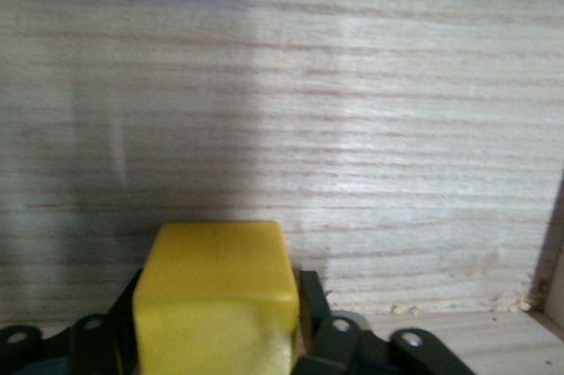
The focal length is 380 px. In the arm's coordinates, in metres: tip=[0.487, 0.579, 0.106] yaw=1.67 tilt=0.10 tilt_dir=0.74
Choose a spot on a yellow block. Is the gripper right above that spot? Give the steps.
Yellow block: pixel (217, 302)
Where the gripper would land: (230, 289)
Gap right in the image ≈ -0.003 m
Gap up in the image ≈ 0.026 m (as if seen from straight overhead; perspective puts the point's pixel below the landing spot)
Image right, in the arm's axes = (cos(yaw), sin(yaw)) = (cos(1.67), sin(1.67)) = (-0.099, 0.995)
Image up, in the arm's axes = (-sin(yaw), cos(yaw)) = (-0.995, -0.099)
Move = gap right · image right + gap up · image up = -0.003 · (-0.099, 0.995) + 0.026 · (-0.995, -0.099) = (-0.026, -0.006) m
Goal = tip + move = (0.487, 0.579) + (-0.026, -0.006) = (0.461, 0.573) m
Length of the move = √((-0.026)² + (-0.006)²) = 0.027 m
Lined up (within 0.02 m)? 0.027 ≥ 0.02, so no
